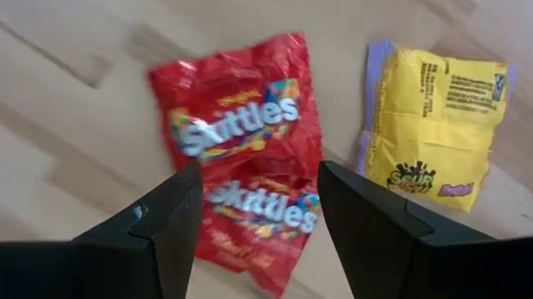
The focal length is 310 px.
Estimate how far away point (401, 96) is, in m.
0.15
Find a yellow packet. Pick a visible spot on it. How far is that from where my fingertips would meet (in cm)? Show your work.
Where the fingertips would meet: at (269, 178), depth ~ 10.9 cm
Yellow packet: at (433, 122), depth ~ 14.4 cm
Forward = object depth - fingertip depth = 14.4 - 10.9 = 3.5 cm
Right of the fingertips ~ 8.0 cm
Down from the fingertips ~ -2.0 cm
Total distance = sqrt(forward**2 + right**2 + down**2) = sqrt(3.5**2 + 8.0**2 + (-2.0)**2) = 9.0 cm
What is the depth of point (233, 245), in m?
0.16
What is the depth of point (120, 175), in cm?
16.5
